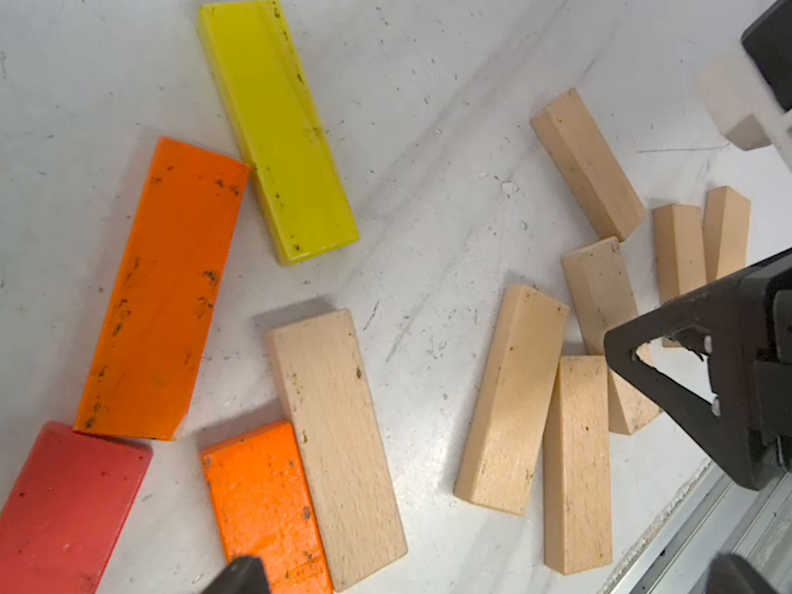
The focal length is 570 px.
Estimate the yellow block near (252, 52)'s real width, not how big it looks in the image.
29 mm.
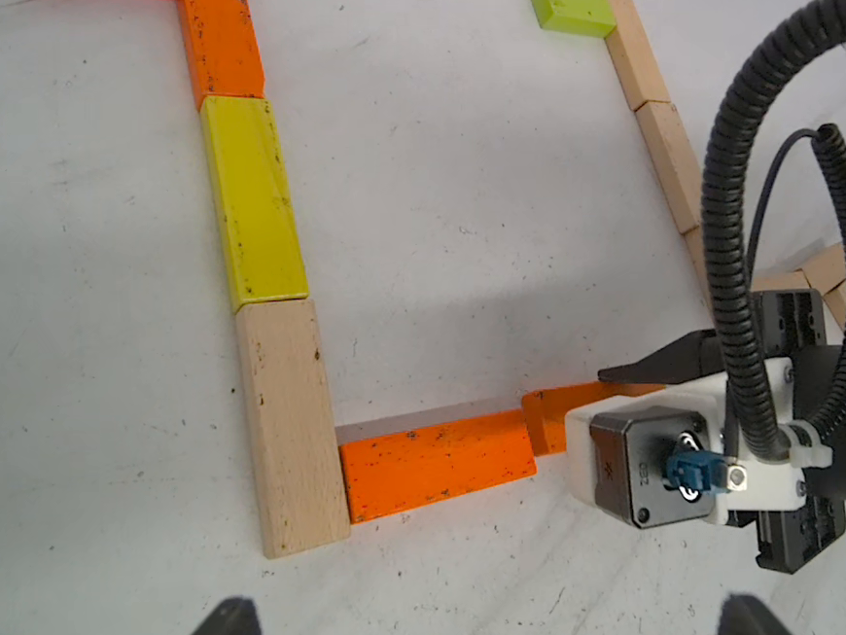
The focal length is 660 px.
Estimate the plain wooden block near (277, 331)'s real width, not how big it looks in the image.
31 mm.
